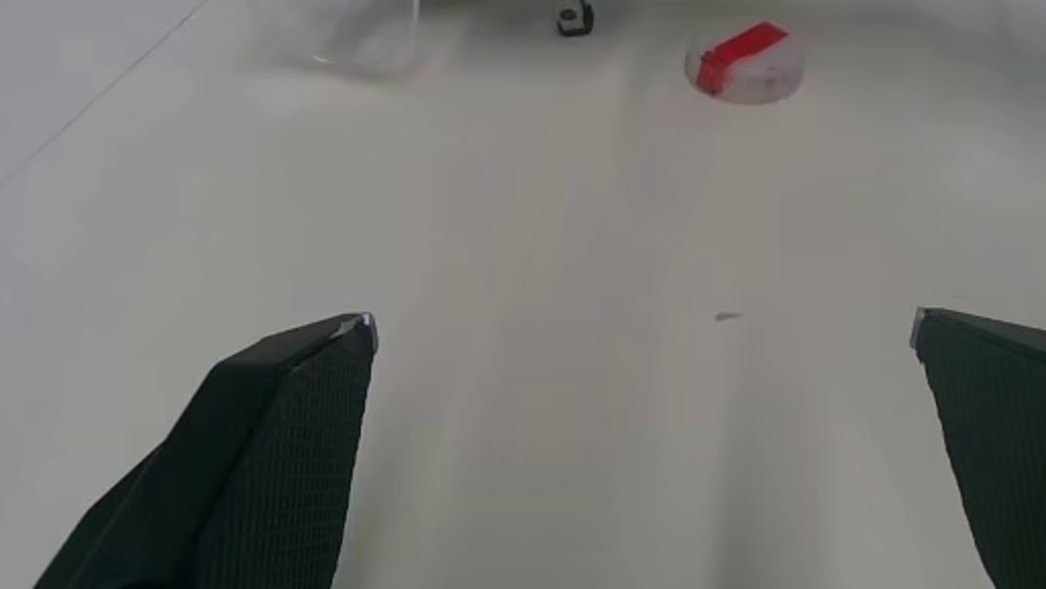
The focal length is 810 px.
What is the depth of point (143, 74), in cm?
28.5
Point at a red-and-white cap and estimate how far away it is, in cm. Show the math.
Pixel: (745, 62)
Edge pixels: (695, 89), (802, 49)
Span in pixels = √((802 − 695)² + (89 − 49)²) = 114 px
Real span ≈ 3.9 cm
Depth = focal length × real span ÷ span in pixels = 810 × 3.9 ÷ 114 = 27.7 cm
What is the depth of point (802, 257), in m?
0.228
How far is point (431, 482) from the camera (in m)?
0.180
